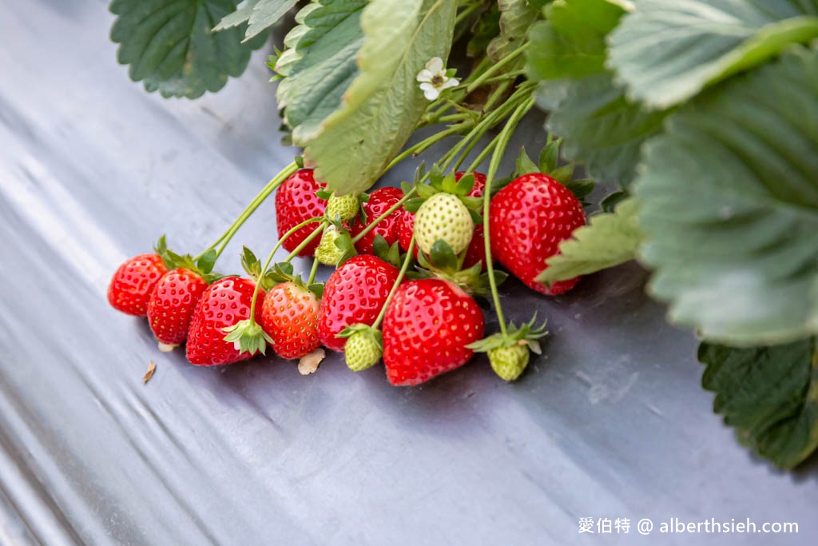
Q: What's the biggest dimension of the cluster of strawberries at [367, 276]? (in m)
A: 0.176 m
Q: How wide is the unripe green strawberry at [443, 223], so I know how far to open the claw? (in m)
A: 0.021 m
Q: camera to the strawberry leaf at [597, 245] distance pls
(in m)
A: 0.365 m
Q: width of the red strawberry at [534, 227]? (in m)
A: 0.033 m
